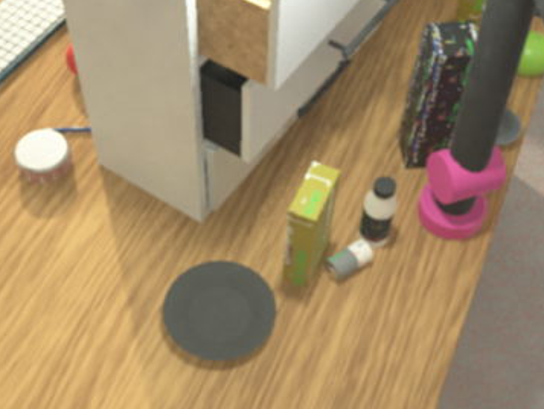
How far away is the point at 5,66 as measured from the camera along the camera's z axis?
4.443 ft

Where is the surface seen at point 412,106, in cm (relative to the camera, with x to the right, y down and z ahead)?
(20.3, -14.2, 120.7)

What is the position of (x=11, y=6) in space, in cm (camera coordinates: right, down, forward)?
(-46.9, -35.4, 144.2)

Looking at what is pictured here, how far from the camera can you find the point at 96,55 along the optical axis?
1.044m

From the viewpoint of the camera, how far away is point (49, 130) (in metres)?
1.249

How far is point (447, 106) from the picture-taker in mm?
1160

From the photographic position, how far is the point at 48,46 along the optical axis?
1408mm

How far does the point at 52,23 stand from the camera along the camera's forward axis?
1423 millimetres

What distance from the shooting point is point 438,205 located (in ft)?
3.872

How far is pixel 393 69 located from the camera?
1396 millimetres

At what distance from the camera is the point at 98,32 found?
1.005 meters

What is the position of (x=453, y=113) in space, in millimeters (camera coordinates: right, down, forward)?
(256, -127, 1175)
